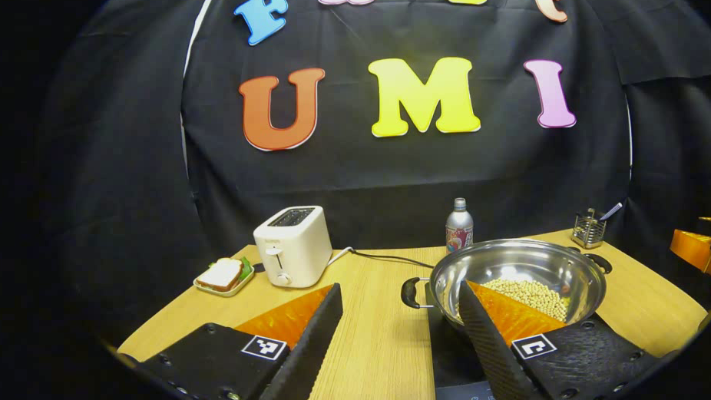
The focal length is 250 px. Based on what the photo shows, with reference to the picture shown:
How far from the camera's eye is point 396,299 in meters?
0.441

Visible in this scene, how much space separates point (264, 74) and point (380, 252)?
0.763m

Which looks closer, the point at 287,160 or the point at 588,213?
the point at 588,213

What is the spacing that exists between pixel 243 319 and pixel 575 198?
103.8 cm

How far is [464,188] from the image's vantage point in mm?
707

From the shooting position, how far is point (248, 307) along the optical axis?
441mm

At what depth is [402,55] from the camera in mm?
660

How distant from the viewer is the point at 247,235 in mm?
834

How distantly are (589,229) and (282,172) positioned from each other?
2.965 ft

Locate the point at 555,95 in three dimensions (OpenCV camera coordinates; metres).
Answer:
(0.656, -0.400, 0.547)

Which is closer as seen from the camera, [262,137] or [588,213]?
[588,213]

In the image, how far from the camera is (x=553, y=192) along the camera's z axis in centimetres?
62.5

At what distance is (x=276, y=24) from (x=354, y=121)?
571 mm

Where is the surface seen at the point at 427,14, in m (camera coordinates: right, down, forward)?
(0.210, -0.741, 0.603)

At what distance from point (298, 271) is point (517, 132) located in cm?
77.0

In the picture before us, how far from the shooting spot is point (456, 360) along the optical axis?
0.228 meters

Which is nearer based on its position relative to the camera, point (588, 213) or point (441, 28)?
point (588, 213)

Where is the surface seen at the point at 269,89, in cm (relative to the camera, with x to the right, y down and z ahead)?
(-31.0, -40.9, 72.1)

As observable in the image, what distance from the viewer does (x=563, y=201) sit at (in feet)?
2.011

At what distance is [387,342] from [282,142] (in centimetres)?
68.5

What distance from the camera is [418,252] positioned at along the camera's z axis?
61.2cm
